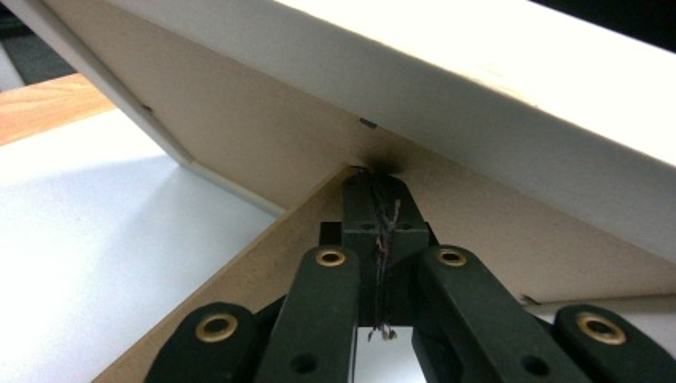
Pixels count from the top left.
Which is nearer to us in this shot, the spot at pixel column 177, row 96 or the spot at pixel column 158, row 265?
spot at pixel column 177, row 96
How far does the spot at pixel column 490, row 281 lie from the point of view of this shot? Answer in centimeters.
7
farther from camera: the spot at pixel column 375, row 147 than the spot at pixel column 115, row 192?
No.
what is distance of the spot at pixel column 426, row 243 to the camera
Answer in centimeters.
8
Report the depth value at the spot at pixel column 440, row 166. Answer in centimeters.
10
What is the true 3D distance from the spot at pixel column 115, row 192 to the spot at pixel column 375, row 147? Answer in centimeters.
22
